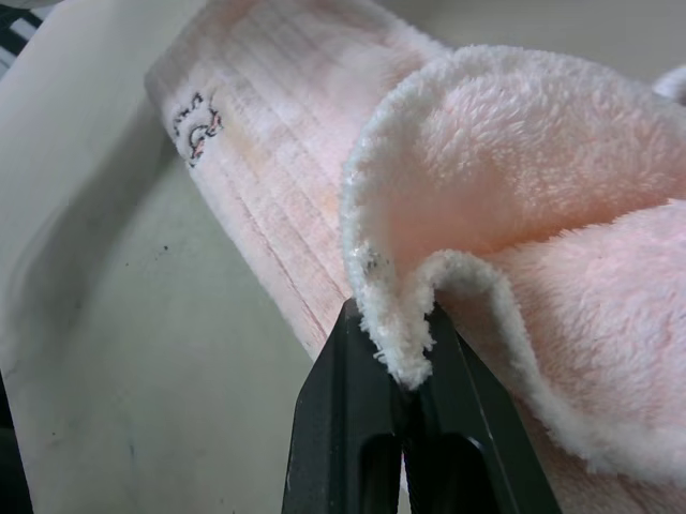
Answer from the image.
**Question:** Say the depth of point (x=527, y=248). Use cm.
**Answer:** 8.8

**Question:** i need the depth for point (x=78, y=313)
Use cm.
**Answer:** 22.7

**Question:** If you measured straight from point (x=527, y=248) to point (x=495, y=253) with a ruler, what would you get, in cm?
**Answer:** 0.7

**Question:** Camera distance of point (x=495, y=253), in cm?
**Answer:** 9.0

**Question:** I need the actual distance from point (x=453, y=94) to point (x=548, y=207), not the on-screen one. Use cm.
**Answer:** 3.1

